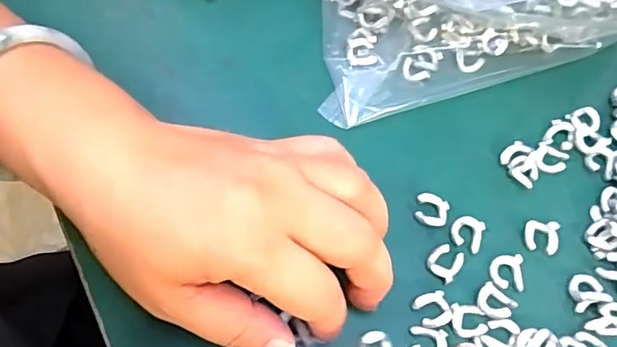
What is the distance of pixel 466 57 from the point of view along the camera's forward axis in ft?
0.97

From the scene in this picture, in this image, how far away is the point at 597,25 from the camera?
10.72 inches

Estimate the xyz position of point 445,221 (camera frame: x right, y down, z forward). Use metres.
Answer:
(0.065, 0.023, 0.256)

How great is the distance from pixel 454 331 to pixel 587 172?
0.358 ft

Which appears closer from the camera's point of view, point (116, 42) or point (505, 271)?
point (505, 271)

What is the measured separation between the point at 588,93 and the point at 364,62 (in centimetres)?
12.0

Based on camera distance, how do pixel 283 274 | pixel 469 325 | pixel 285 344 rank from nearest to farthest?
pixel 283 274 → pixel 285 344 → pixel 469 325

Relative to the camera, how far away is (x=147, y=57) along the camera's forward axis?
29.2cm

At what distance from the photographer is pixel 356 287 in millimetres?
218

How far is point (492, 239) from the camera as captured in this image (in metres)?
0.25

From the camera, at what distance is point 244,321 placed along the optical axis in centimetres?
20.4

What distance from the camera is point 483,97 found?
0.28 meters

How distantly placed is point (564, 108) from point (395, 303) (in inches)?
5.47

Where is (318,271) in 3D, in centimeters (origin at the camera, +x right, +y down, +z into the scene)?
(0.4, 3.6, 19.6)

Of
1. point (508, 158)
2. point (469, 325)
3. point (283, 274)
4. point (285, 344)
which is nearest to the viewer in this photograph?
point (283, 274)

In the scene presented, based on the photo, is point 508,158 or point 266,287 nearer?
point 266,287

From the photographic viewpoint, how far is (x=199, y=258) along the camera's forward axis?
185mm

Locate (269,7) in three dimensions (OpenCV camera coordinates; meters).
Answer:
(-0.022, -0.095, 0.307)

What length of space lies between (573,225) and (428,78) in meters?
0.10

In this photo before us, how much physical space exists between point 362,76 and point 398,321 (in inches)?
5.04

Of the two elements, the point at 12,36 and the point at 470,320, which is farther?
the point at 470,320

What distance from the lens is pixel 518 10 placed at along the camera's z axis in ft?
0.83

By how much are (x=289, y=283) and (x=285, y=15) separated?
6.75 inches
